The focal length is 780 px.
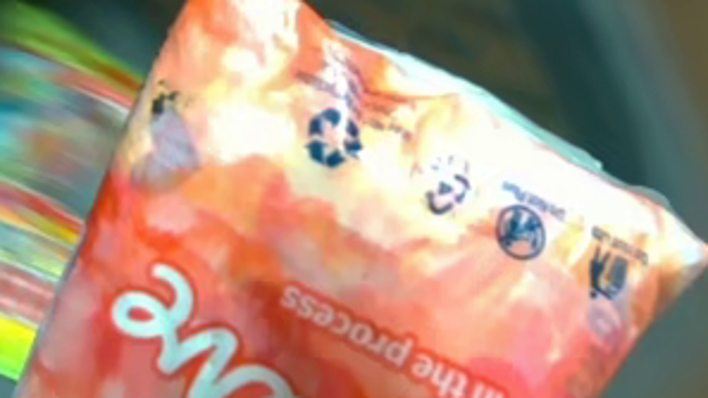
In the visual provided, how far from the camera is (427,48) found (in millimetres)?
345

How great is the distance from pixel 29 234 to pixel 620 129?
0.866ft

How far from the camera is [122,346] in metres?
0.067

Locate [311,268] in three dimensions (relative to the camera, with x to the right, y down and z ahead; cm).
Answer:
(-0.4, 0.6, 6.5)

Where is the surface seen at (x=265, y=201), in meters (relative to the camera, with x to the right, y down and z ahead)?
(-0.008, 0.000, 0.065)

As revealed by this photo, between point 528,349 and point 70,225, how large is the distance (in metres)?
0.351

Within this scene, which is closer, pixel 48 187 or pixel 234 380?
pixel 234 380

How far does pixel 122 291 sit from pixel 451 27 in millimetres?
285

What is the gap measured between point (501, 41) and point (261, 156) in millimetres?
272

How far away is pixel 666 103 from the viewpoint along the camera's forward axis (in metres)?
0.298

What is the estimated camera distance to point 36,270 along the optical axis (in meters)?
0.364

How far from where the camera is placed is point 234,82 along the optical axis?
6.7 cm

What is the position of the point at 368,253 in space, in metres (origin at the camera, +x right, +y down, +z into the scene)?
(0.001, 0.004, 0.064)

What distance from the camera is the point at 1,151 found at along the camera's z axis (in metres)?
0.370

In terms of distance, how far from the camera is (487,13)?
12.67 inches

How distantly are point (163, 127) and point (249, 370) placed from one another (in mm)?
22

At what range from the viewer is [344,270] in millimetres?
64

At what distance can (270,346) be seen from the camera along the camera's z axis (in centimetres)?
6.5
